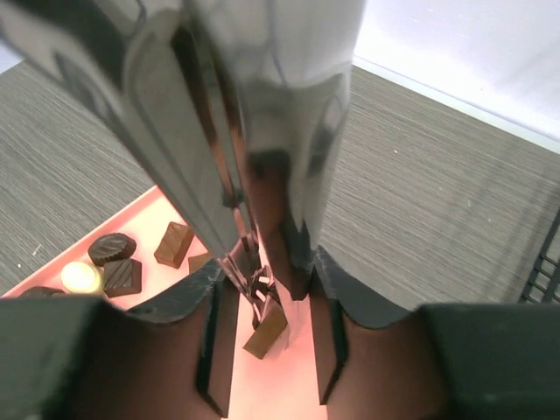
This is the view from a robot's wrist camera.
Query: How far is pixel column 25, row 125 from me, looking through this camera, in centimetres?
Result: 36.8 cm.
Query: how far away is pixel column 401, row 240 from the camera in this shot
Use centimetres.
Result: 29.2 cm.
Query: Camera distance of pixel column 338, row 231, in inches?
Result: 11.7 in.
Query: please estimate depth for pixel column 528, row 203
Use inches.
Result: 12.1 in.
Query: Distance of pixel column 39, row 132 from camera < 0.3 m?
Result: No.
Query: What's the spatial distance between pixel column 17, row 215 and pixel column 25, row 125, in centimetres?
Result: 11.7 cm.
